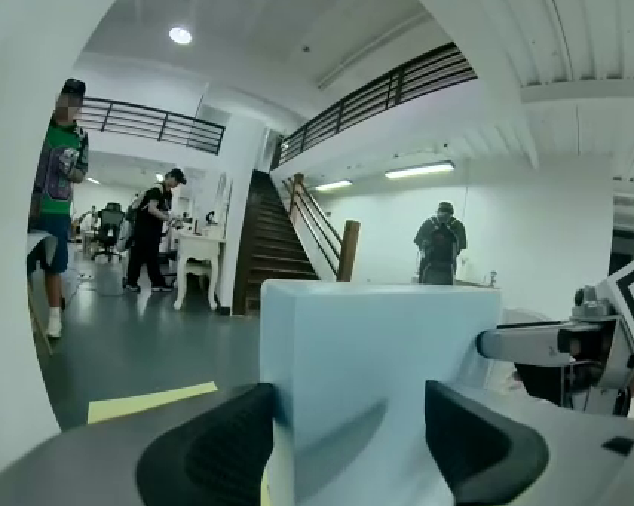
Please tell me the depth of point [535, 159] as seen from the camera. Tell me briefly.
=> Point [535, 159] is at a depth of 1.86 m.
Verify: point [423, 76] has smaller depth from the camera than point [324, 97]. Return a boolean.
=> True
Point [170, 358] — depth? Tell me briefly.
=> The depth at point [170, 358] is 1.32 m.
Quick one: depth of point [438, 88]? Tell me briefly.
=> The photo places point [438, 88] at a depth of 2.14 m.
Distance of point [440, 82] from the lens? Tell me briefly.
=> Point [440, 82] is at a depth of 2.19 m.
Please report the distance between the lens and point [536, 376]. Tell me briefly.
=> The distance between the lens and point [536, 376] is 0.14 m.
